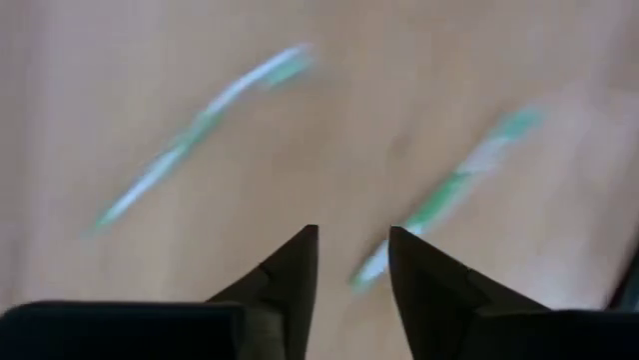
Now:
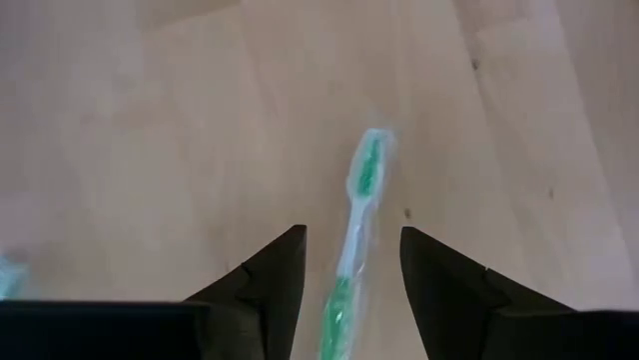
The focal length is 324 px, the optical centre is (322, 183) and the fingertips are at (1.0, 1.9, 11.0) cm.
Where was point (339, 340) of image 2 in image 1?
[437, 209]
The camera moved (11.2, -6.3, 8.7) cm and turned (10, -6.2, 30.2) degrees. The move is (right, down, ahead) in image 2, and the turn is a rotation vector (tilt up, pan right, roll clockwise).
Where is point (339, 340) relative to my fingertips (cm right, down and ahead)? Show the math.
Same point in image 1: (437, 209)
Lens distortion: small
Corrected for the turn = (437, 209) rotated by (-10, 6.2, -30.2) degrees = (491, 192)
Disparity in x = 491 − 339 = 152 px
Pixels from centre = 491 − 322 = 169 px
Depth = (focal length × move right − pixels from centre × move ahead) ÷ disparity = (324 × 11.2 − 169 × 8.7) ÷ 152 = (3628.8 − 1470.3) ÷ 152 = 2158.5 ÷ 152 = 14.2 cm
Right of the camera = (x − centre x) × depth ÷ focal length = (339 − 322) × 14.2 ÷ 324 = 0.7 cm
Down from the camera = (y − centre y) × depth ÷ focal length = (340 − 183) × 14.2 ÷ 324 = 6.9 cm
From the fingertips = (right, down, depth) − fingertips = (0.7, 6.9, 14.2) − (1.0, 1.9, 11.0) = (-0.3, 5.0, 3.2) cm
Between the fingers? no
